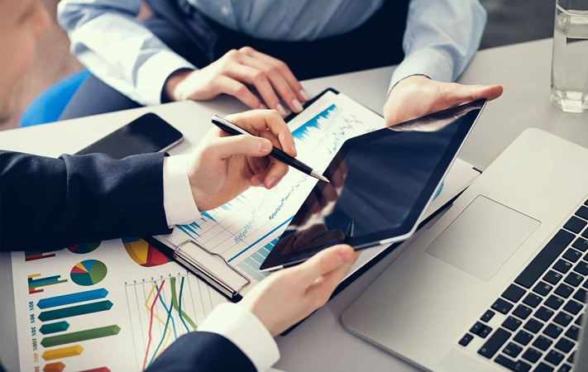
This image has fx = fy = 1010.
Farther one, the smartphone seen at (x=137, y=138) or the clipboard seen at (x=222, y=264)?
the smartphone
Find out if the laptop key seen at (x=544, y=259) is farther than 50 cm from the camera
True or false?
true
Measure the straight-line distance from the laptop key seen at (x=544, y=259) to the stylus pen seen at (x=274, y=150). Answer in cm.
roughly 29.8 cm
